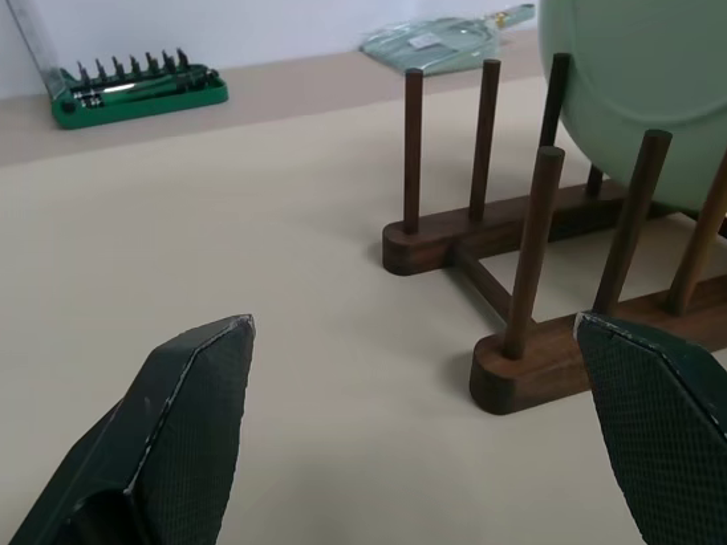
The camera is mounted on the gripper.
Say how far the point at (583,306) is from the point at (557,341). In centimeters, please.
5.1 centimeters
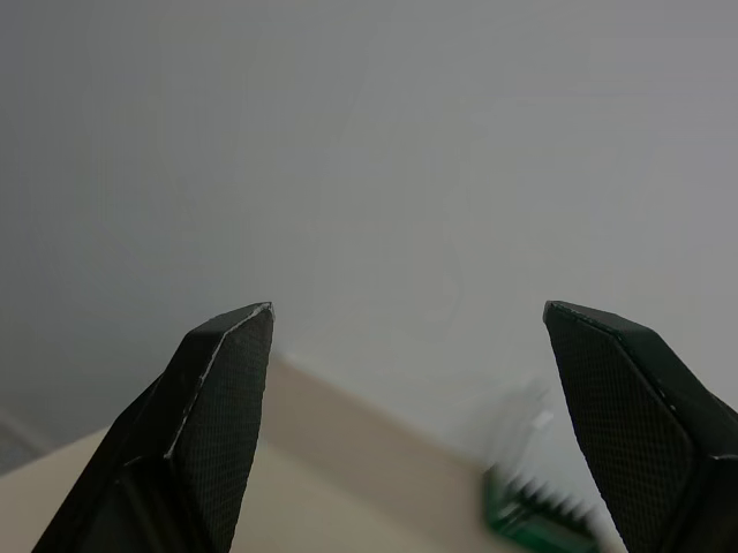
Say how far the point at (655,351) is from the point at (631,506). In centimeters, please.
2.4 centimeters
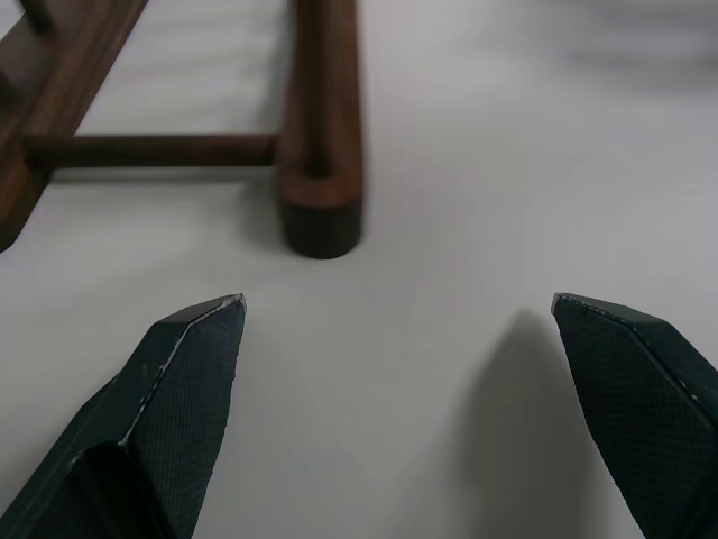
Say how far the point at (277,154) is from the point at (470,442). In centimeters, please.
8.3 centimeters
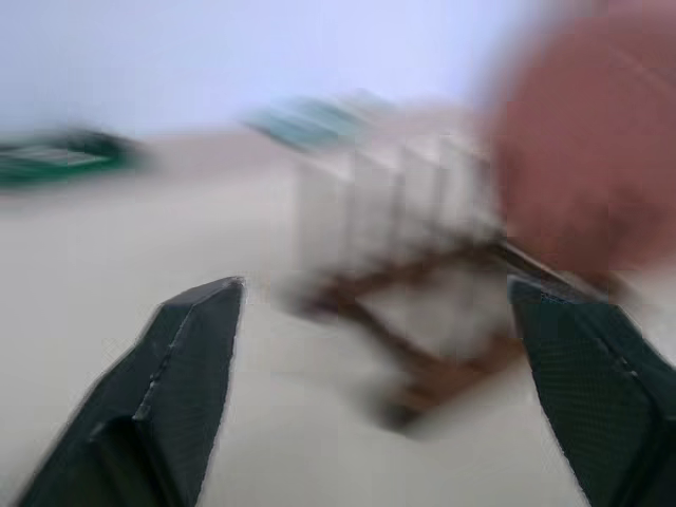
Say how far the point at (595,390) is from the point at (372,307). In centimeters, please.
20.8 centimeters
